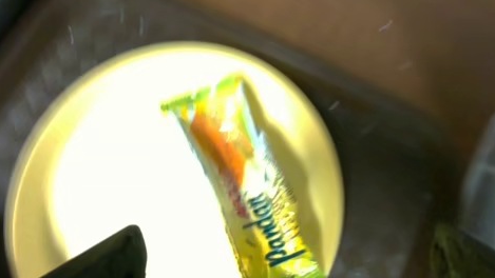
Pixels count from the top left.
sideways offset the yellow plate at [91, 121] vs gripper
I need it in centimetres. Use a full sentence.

The lateral shift required before the jaws line up with the yellow plate at [91, 121] is 11.9 cm left.

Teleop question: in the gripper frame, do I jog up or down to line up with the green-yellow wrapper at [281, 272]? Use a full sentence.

To aim directly at the green-yellow wrapper at [281, 272], the end effector must shift, in its own frame, down.

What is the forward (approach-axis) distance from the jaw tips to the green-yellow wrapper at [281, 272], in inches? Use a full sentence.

In the gripper's forward direction, the gap from the tips to the green-yellow wrapper at [281, 272] measures 2.4 in.

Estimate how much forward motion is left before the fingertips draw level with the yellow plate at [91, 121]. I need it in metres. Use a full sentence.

The forward distance from the fingertips along the gripper's pointing direction to the yellow plate at [91, 121] is 0.122 m.

